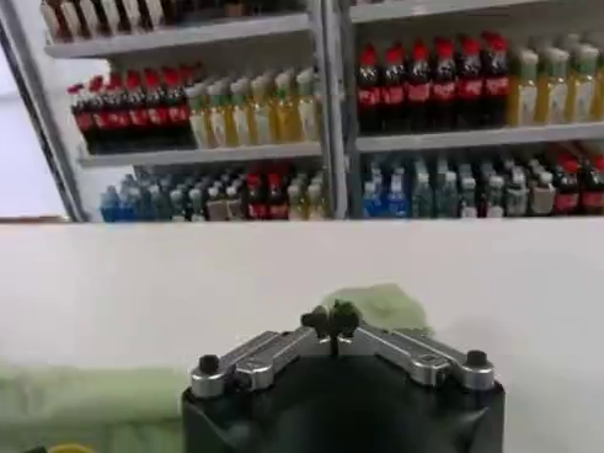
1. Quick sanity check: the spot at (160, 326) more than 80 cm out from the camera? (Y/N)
N.
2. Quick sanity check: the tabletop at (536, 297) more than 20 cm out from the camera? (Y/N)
Y.
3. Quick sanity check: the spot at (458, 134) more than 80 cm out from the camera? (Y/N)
Y.
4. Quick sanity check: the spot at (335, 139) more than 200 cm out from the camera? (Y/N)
N.
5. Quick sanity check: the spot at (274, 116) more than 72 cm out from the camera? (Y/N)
Y.
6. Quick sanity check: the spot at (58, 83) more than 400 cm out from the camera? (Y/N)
N.
